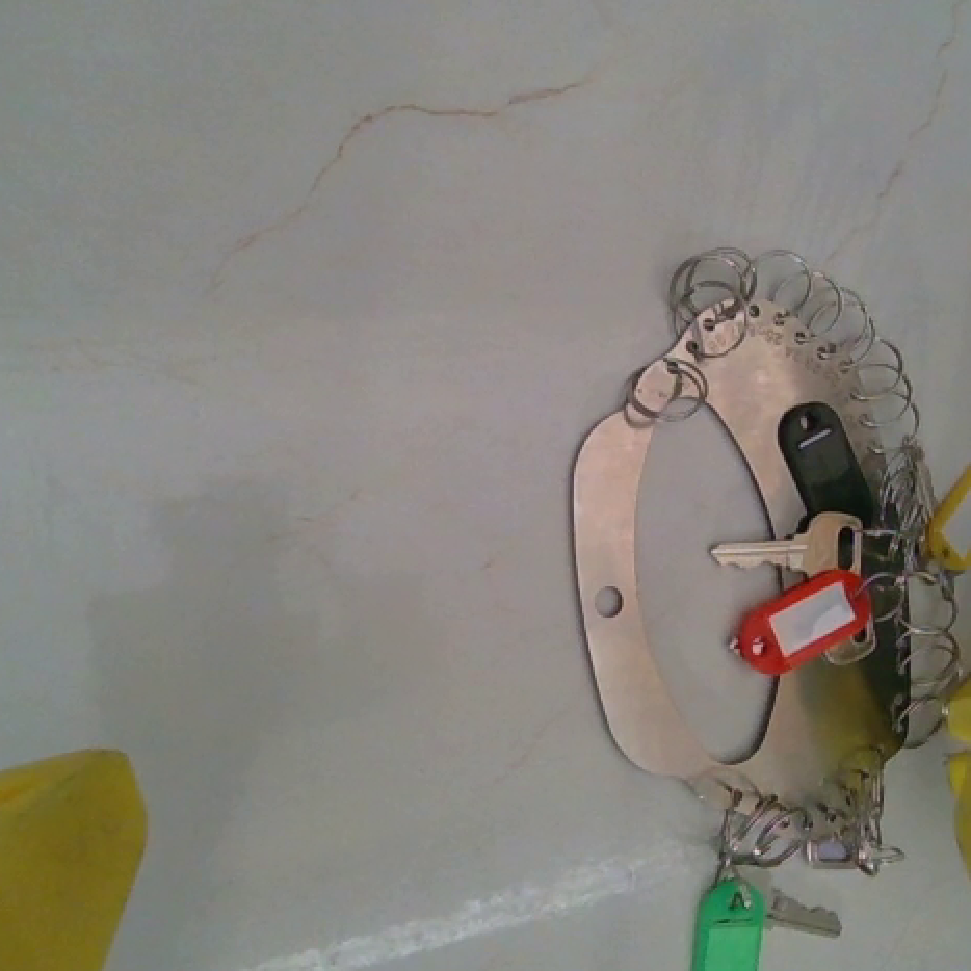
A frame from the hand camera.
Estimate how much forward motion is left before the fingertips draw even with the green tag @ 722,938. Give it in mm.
97
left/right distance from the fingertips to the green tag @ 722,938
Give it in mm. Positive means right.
56
